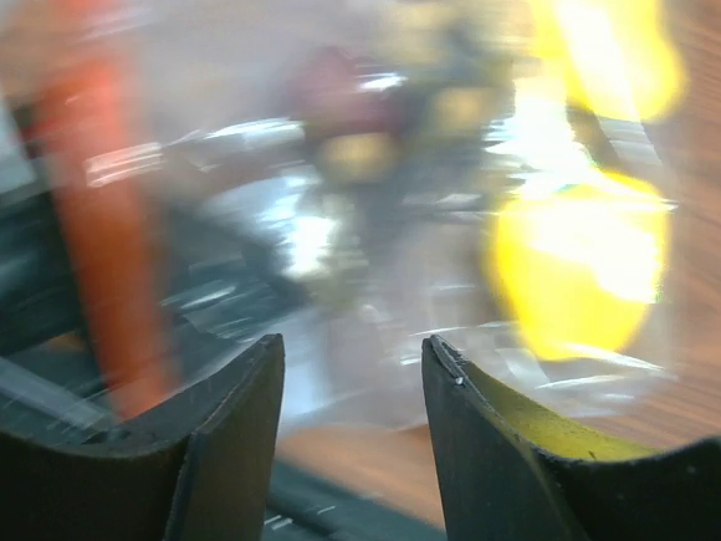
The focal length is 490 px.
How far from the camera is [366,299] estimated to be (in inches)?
11.04

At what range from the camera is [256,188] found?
0.28 meters

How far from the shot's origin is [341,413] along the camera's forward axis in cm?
28.8

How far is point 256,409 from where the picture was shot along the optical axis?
105 mm

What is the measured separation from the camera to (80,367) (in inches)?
11.72

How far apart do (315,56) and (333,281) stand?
0.13 m

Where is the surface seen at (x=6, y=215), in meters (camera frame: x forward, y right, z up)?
(0.151, -0.111, 0.017)

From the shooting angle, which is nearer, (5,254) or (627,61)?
(5,254)

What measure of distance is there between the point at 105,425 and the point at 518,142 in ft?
0.98

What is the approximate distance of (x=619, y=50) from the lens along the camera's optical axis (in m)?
0.27

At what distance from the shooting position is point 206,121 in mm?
279

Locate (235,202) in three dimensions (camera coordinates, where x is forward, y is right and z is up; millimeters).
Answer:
(276, -70, 38)

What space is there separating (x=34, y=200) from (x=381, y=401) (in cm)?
20.2

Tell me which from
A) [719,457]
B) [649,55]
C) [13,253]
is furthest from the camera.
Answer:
[649,55]

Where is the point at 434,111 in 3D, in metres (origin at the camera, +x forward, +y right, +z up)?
(0.274, 0.041, 0.088)

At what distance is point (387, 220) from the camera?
0.28m

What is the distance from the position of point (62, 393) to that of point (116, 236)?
0.19m

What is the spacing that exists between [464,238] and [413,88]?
8.7 centimetres

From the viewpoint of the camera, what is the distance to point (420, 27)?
0.27 meters

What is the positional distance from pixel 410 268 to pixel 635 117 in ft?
0.48

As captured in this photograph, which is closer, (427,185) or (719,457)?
(719,457)

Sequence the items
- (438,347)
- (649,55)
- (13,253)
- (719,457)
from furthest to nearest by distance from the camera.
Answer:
(649,55) → (13,253) → (438,347) → (719,457)

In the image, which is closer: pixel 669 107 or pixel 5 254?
pixel 5 254
